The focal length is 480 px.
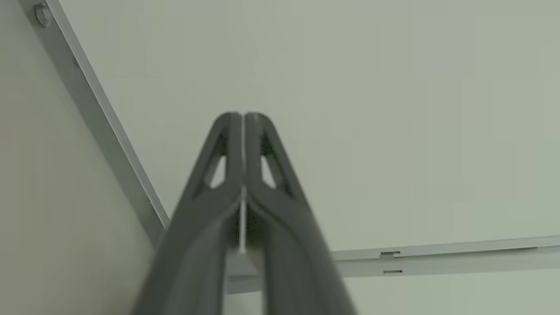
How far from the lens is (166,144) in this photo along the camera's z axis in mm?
798

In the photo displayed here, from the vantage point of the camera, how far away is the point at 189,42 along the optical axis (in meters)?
0.666

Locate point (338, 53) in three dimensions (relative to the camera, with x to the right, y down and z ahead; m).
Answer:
(0.084, -0.147, 0.659)

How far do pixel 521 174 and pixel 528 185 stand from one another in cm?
2.6

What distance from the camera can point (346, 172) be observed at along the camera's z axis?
801 millimetres

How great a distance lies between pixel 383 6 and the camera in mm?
606

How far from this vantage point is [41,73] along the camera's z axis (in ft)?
2.311

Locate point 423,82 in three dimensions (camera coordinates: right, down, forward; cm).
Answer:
(20.1, -10.7, 67.6)

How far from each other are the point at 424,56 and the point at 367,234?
370 mm

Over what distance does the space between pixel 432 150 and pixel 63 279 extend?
23.83 inches

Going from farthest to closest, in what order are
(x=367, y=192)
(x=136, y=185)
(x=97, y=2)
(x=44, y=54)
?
(x=136, y=185), (x=367, y=192), (x=44, y=54), (x=97, y=2)

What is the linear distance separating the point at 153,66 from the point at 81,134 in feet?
0.693

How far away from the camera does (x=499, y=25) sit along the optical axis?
1.994 feet

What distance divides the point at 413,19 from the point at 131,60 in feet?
1.341

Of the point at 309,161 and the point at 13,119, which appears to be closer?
the point at 13,119

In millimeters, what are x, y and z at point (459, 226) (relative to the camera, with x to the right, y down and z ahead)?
(309, 115, 862)

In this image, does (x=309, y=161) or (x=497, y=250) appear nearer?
(x=309, y=161)

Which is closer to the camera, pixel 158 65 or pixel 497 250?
pixel 158 65

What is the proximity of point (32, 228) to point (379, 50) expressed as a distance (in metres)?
0.555

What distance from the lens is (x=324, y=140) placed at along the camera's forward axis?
0.762m

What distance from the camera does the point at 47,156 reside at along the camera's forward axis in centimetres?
71.1

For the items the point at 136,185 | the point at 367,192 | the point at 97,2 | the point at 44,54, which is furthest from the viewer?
the point at 136,185

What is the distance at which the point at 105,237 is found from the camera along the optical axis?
847 millimetres
